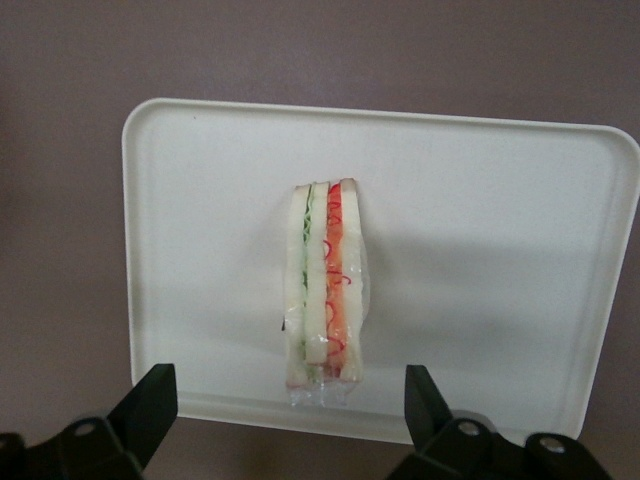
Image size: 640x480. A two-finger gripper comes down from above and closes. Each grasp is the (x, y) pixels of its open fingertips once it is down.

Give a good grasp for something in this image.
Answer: [[278, 325], [375, 313]]

